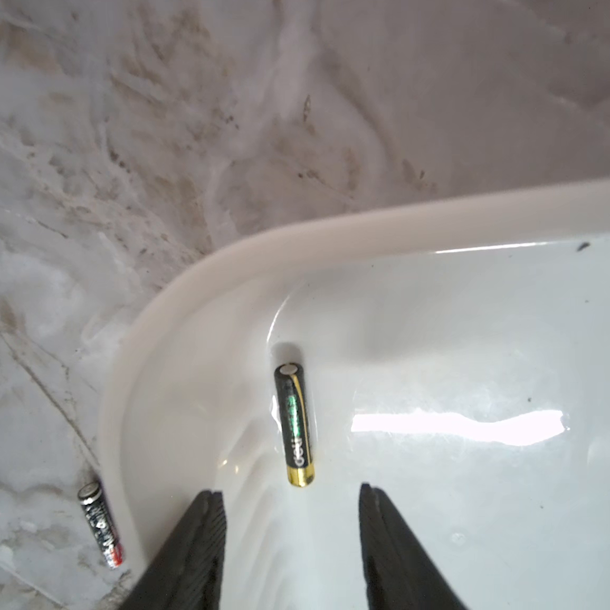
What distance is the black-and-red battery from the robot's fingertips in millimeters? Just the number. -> 131
